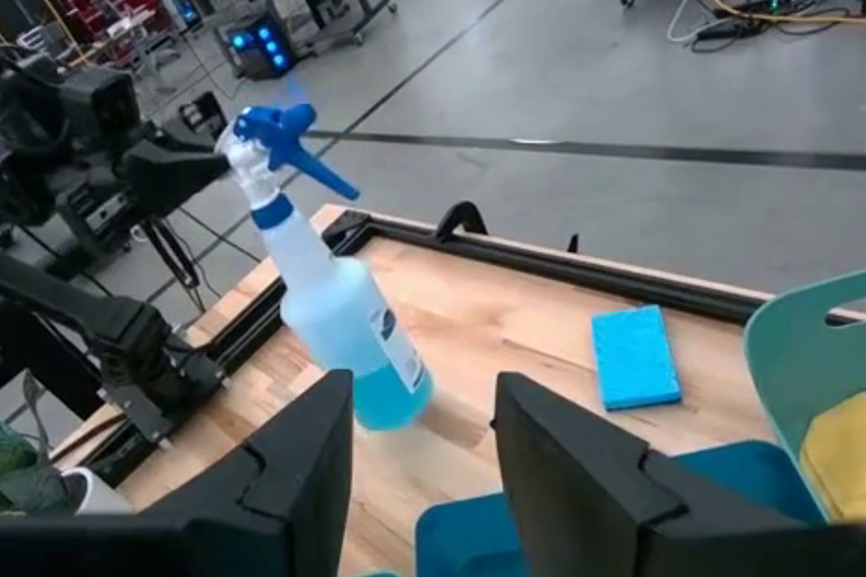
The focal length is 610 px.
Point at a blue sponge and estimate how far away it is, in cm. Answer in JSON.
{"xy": [635, 362], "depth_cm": 54.0}
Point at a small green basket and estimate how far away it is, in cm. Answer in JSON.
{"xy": [820, 362], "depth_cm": 42.1}
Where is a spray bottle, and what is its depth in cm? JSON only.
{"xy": [338, 314], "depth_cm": 49.1}
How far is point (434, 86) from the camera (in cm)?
362.0
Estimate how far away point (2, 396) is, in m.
1.091
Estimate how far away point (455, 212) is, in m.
0.805
